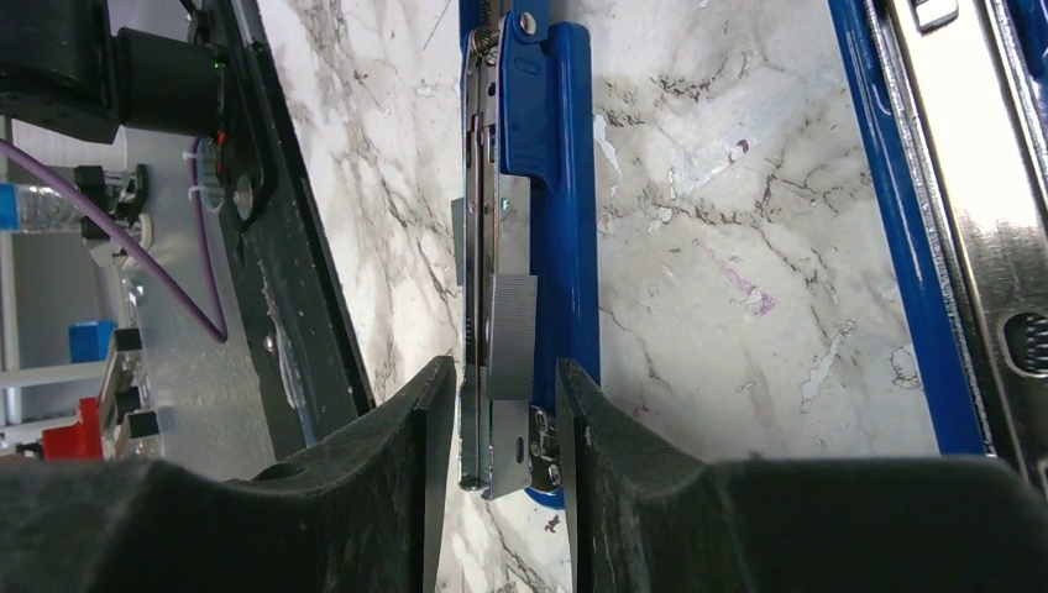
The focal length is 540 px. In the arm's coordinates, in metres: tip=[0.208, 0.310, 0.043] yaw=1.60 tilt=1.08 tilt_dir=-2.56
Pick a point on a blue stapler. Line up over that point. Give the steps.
Blue stapler: pixel (525, 210)
Going straight down, the gripper lands at: (508, 367)
Gap right in the picture ≈ 0.000 m
Gap up in the picture ≈ 0.044 m
Picture right, in the arm's axes = (cos(yaw), sin(yaw)) = (cos(1.60), sin(1.60)) = (-0.029, 1.000)
Picture up, in the arm's axes = (-sin(yaw), cos(yaw)) = (-1.000, -0.029)
Move = gap right × picture right + gap up × picture up = 0.000 × (-0.029, 1.000) + 0.044 × (-1.000, -0.029) = (-0.044, -0.001) m
Target = tip + move = (0.208, 0.310) + (-0.044, -0.001) = (0.164, 0.309) m
Distance to move = √((-0.044)² + (-0.001)²) = 0.044 m
Lined up already (within 0.02 m)? 0.044 ≥ 0.02, so no
